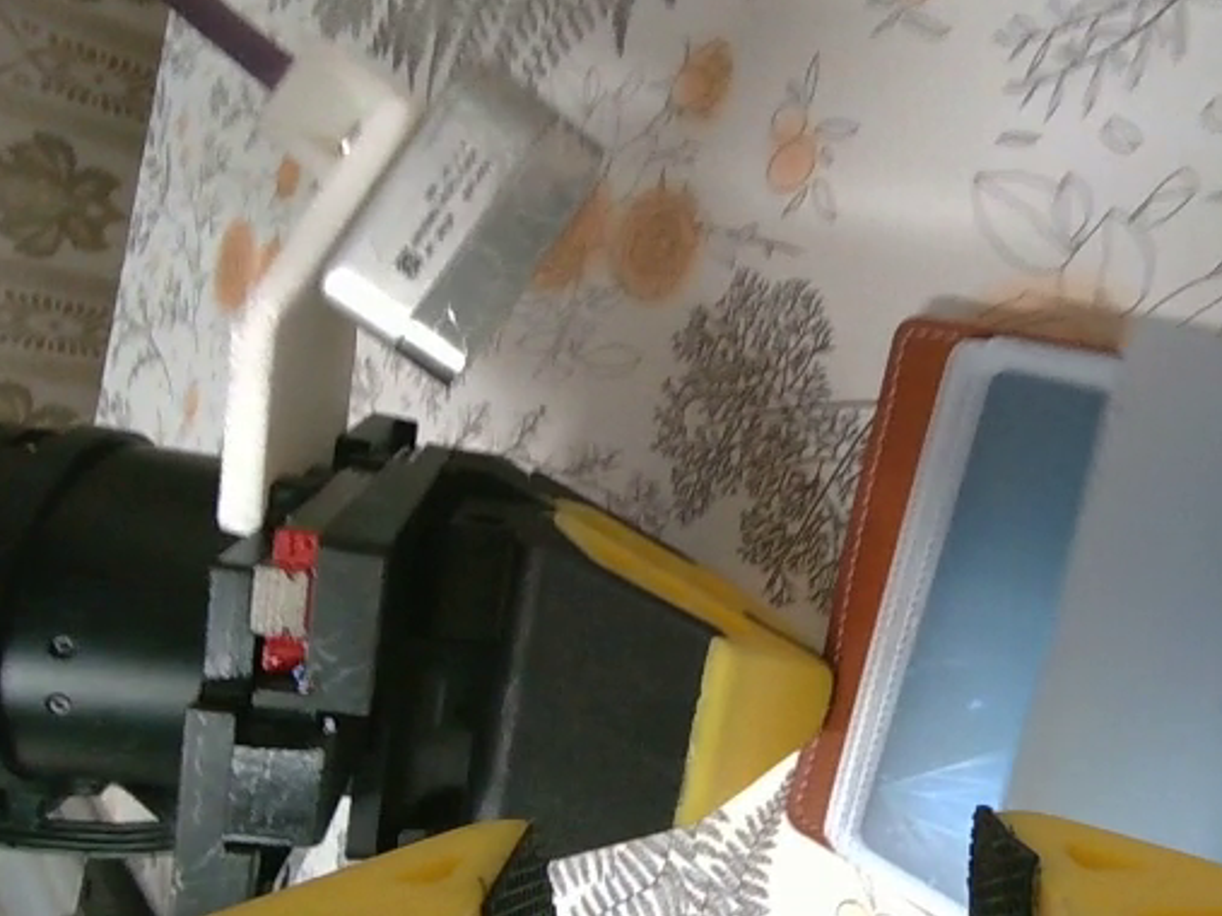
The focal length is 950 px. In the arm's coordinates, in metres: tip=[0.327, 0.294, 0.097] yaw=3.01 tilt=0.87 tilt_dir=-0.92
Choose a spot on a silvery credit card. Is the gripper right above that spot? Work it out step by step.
Silvery credit card: at (466, 213)
Spot straight below the gripper: (1033, 776)
Offset right in the image ≈ -0.048 m
Offset up in the image ≈ 0.081 m
Image right, in the arm's axes = (cos(yaw), sin(yaw)) = (cos(3.01), sin(3.01)) = (-0.991, 0.131)
Image up, in the arm's axes = (-sin(yaw), cos(yaw)) = (-0.131, -0.991)
Move = offset right * image right + offset up * image up = -0.048 * (-0.991, 0.131) + 0.081 * (-0.131, -0.991) = (0.037, -0.087) m
Target = tip + move = (0.327, 0.294) + (0.037, -0.087) = (0.364, 0.207) m
Distance to move = sqrt(0.037^2 + (-0.087)^2) = 0.095 m
Lined up (within 0.02 m)? 0.095 >= 0.02, so no
